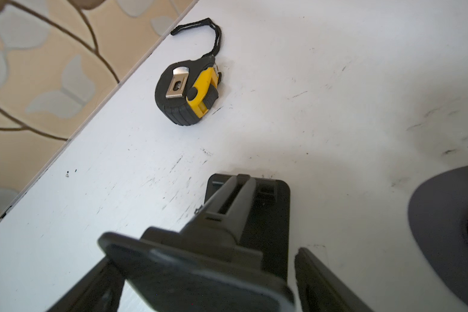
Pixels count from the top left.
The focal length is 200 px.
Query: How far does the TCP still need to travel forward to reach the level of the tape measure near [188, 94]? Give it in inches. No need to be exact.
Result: 5 in.
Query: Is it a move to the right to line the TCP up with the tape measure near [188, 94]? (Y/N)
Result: N.
